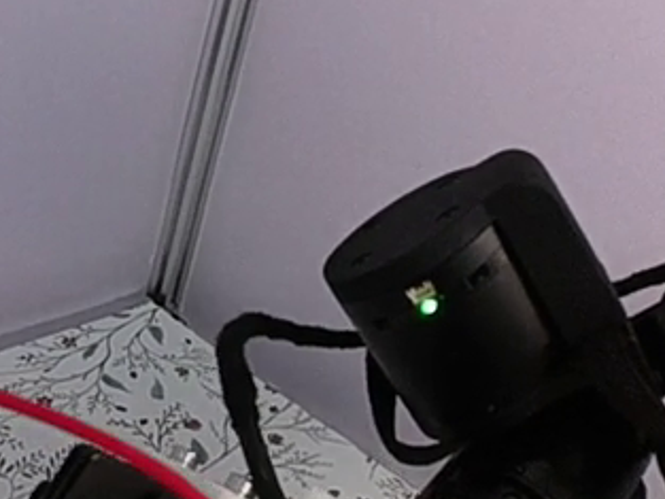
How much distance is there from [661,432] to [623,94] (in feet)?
1.342

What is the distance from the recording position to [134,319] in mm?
711

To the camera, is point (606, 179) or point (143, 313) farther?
point (143, 313)

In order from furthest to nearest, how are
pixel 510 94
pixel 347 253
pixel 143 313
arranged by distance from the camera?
pixel 143 313, pixel 510 94, pixel 347 253

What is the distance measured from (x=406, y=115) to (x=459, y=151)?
5.8 cm

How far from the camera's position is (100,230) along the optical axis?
69.2 centimetres

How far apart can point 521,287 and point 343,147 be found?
491mm

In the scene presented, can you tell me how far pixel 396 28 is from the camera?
61.3cm

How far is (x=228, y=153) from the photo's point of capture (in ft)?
2.420

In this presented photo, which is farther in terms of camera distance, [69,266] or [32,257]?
[69,266]

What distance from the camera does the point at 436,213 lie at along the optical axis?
0.193 metres

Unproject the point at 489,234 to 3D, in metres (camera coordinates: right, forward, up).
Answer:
(0.040, 0.182, 0.004)

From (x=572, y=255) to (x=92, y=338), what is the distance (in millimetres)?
562

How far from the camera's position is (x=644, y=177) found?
529mm

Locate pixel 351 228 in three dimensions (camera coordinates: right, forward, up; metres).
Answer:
(0.018, 0.679, 0.020)

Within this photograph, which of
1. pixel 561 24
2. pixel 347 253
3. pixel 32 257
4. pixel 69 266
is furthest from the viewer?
pixel 69 266

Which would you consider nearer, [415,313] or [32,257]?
[415,313]

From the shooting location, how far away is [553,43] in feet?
1.790

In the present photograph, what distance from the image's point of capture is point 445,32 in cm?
59.0

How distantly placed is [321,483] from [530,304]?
0.440 meters

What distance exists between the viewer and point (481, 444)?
204mm

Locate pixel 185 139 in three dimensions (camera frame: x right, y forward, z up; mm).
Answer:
(-151, 731, 114)

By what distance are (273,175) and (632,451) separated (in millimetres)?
545
